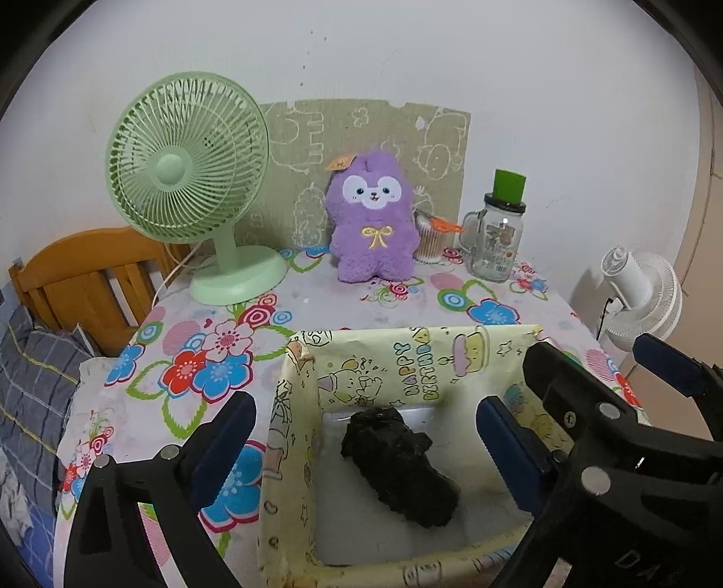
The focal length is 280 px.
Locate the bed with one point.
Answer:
(32, 385)

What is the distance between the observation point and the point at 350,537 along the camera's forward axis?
5.85 inches

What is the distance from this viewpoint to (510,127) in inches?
15.50

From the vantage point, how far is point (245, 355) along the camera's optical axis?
296mm

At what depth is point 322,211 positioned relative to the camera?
19.24 inches

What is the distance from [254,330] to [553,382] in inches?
12.83

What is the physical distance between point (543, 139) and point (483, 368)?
532 millimetres

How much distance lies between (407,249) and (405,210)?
2.51 inches

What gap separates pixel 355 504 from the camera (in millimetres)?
169

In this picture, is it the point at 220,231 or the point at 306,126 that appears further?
the point at 306,126

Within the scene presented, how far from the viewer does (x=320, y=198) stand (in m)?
0.473

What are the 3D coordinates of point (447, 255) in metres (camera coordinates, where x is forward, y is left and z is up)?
(0.506, -0.158, 0.114)

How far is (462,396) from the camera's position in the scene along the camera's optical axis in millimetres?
215

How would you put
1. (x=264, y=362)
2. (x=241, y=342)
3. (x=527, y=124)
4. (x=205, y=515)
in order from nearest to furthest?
(x=205, y=515) < (x=264, y=362) < (x=241, y=342) < (x=527, y=124)

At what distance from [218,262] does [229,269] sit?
22mm

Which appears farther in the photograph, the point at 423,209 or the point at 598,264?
the point at 598,264

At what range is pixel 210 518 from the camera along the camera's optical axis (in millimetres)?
151

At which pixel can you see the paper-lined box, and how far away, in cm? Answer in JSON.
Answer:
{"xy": [289, 407], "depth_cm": 14.4}

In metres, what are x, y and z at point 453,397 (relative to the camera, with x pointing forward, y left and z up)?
(0.218, -0.075, -0.069)
